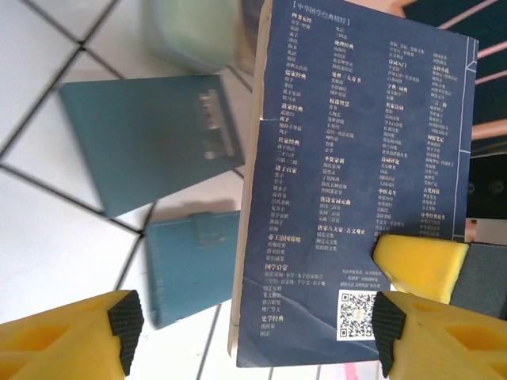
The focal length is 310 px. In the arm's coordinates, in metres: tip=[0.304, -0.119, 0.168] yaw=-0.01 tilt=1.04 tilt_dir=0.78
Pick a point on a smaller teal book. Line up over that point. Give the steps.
Smaller teal book: at (191, 252)
Going straight down, the gripper lands at: (61, 277)
Error right in the picture ≈ 0.087 m
Error up in the picture ≈ 0.016 m
Picture right, in the arm's axes = (cos(yaw), sin(yaw)) = (cos(-0.01), sin(-0.01)) = (1.000, -0.010)
Picture up, in the arm's axes = (-sin(yaw), cos(yaw)) = (0.010, 1.000)
Move = error right · picture right + error up · picture up = 0.087 · (1.000, -0.010) + 0.016 · (0.010, 1.000) = (0.087, 0.015) m
Target = tip + move = (0.304, -0.119) + (0.087, 0.015) = (0.391, -0.104) m
Length of the move = √(0.087² + 0.015²) = 0.088 m
Lined up to begin with (within 0.02 m)? 0.088 ≥ 0.02, so no
